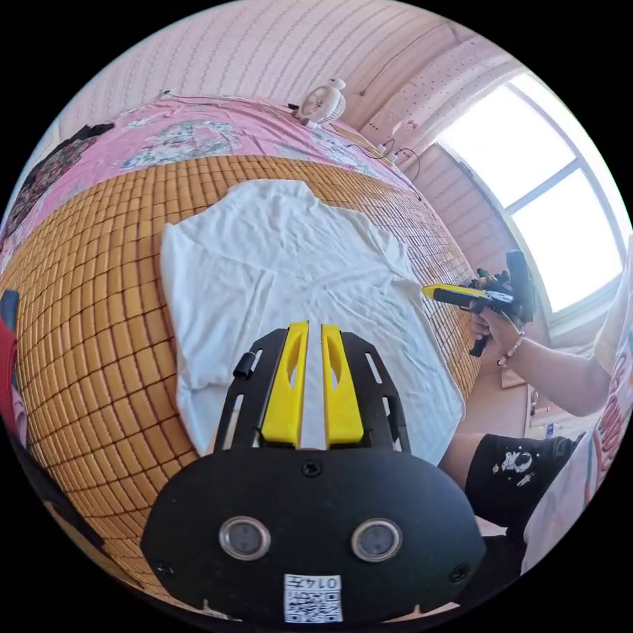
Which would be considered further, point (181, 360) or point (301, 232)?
point (301, 232)

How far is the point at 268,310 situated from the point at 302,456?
200 millimetres

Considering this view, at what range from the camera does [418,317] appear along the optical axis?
14.64 inches

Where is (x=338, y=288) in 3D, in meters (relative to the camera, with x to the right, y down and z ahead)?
(0.033, -0.057, 0.298)

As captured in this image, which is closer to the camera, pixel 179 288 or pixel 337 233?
pixel 179 288

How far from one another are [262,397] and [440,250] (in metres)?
0.834

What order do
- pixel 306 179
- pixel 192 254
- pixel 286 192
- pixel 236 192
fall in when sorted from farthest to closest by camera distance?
pixel 306 179 > pixel 286 192 > pixel 236 192 > pixel 192 254

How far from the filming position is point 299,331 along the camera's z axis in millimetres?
112

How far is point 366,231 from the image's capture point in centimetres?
38.0

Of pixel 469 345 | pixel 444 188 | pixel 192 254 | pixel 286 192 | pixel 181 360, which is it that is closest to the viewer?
pixel 181 360

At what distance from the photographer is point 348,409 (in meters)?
0.069

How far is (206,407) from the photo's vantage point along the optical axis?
161 millimetres

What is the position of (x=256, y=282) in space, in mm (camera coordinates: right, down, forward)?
(-83, -54, 236)

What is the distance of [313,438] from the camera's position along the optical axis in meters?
0.201

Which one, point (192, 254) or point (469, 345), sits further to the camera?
point (469, 345)

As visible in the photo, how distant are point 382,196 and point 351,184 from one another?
0.467 feet

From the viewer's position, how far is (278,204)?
29.3 cm

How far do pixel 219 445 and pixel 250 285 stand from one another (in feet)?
0.678

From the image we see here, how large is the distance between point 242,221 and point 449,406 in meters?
0.561

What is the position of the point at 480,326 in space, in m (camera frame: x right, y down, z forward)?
(0.285, 0.006, 0.252)

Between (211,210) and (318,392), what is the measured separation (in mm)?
313

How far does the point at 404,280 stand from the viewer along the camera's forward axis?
1.238 feet

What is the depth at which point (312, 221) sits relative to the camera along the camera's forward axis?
1.061ft
